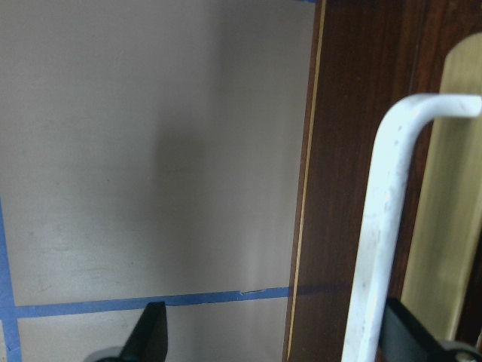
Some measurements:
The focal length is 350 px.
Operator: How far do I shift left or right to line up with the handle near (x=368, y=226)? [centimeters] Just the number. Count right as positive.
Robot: 3.5
